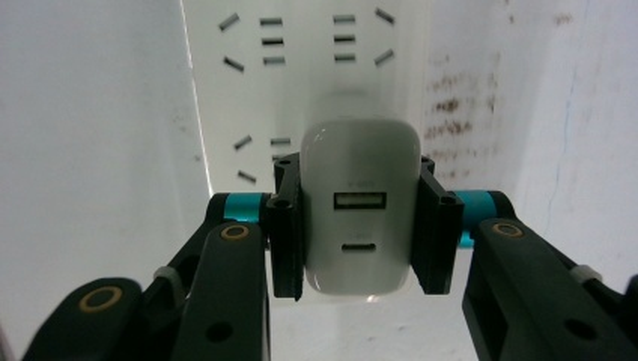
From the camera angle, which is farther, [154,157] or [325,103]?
[154,157]

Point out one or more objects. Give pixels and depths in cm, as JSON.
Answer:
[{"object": "white USB charger", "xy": [358, 172], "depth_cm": 8.8}]

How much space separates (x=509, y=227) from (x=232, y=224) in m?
0.06

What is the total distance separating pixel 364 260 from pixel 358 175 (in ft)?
0.09

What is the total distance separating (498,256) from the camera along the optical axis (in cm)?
6.4

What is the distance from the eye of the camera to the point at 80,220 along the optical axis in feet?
0.53

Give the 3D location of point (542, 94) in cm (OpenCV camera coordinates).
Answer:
(10.6, -4.1, 15.3)

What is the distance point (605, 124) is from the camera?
16.0 centimetres

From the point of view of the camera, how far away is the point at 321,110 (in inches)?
4.82

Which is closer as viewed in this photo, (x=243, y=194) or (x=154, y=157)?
(x=243, y=194)

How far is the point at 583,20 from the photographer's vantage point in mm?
144

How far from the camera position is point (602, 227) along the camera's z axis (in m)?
0.18

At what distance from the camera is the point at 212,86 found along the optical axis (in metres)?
0.12

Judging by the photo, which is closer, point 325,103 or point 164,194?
point 325,103

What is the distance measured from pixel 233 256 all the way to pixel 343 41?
0.281 ft

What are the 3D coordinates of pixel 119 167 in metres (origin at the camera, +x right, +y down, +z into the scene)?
(-0.095, -0.006, 0.155)

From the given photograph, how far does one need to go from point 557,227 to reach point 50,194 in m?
0.26

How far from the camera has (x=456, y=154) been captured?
0.526 feet
